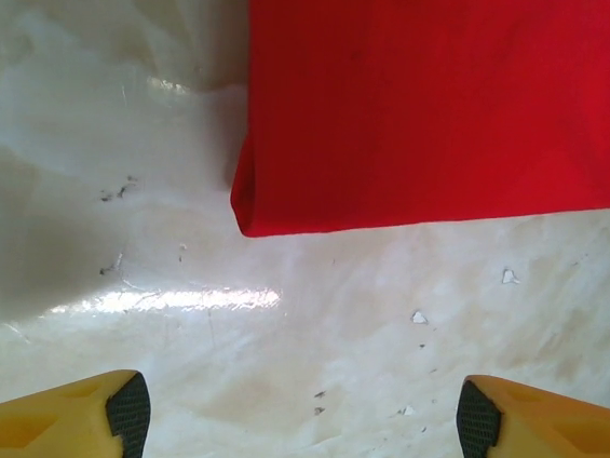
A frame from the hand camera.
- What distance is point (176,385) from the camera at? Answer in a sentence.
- The distance between the camera and point (176,385) comes out to 133 mm.
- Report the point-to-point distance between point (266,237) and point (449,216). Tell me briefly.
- The estimated distance from point (449,216) to point (266,237) is 64 mm.
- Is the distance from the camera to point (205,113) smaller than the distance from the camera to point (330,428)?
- Yes
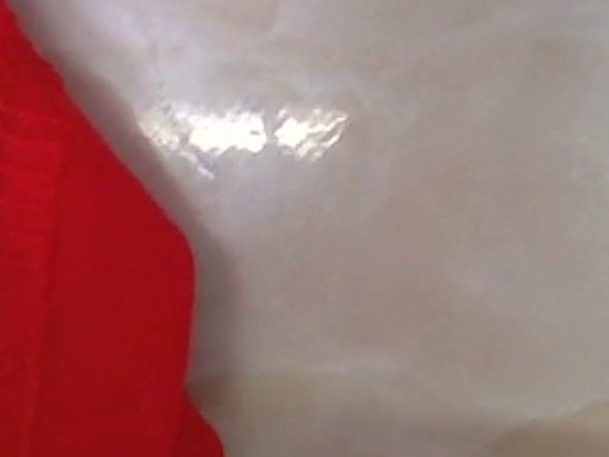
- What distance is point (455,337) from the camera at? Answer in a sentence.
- The distance between the camera and point (455,337) comes out to 84 mm.
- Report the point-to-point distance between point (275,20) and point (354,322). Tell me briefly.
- The estimated distance from point (354,322) to point (275,20) is 31 mm.
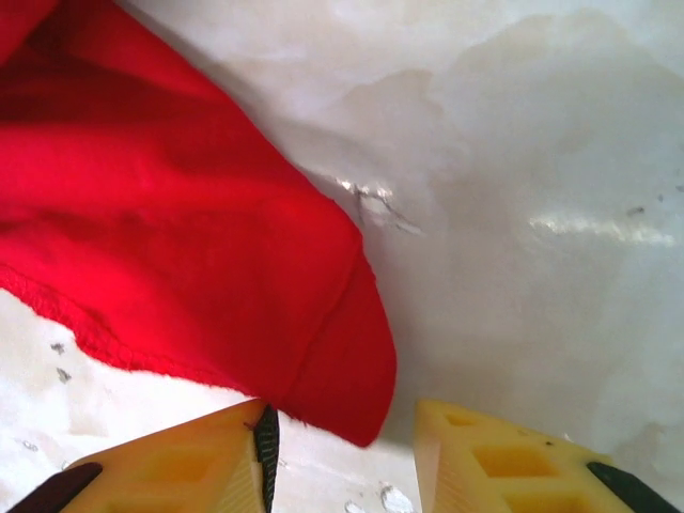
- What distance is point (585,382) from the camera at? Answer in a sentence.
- The distance between the camera and point (585,382) comes out to 89 mm.
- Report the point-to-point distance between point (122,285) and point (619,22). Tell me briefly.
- The estimated distance from point (619,22) to point (122,285) is 114 mm.
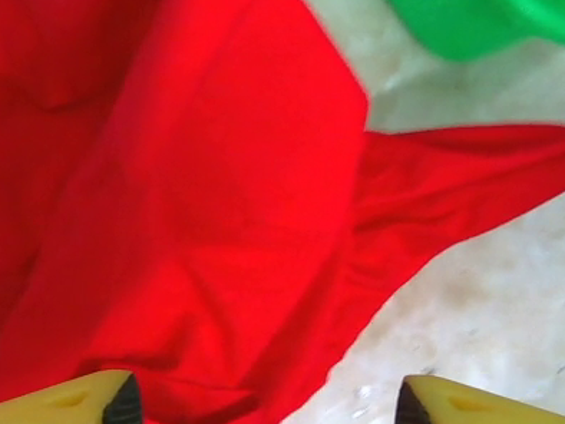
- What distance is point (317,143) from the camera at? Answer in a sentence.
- The distance between the camera and point (317,143) comes out to 203 mm.
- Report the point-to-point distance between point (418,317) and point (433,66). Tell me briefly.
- The estimated distance from point (433,66) to point (418,317) is 161 mm.
